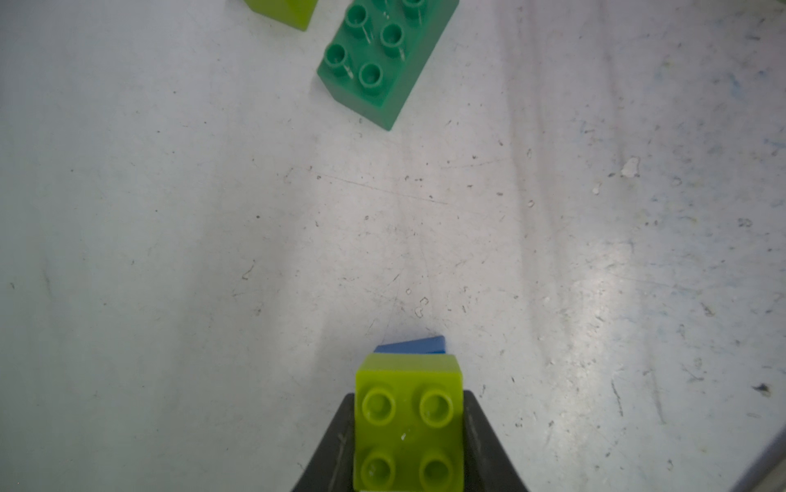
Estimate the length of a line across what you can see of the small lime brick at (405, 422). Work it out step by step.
Physical size ≈ 2.9 cm
Edge pixels: (355, 422), (463, 422)
Size in the image = 463 - 355 = 108 px
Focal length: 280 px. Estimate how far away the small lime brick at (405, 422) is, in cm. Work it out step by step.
Depth = focal length × physical size / size in the image = 280 × 2.9 / 108 = 7.5 cm
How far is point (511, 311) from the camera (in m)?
0.113
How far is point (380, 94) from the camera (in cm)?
10.3
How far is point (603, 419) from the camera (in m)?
0.110
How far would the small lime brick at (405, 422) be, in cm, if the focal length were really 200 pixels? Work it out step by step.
Depth = focal length × physical size / size in the image = 200 × 2.9 / 108 = 5.4 cm
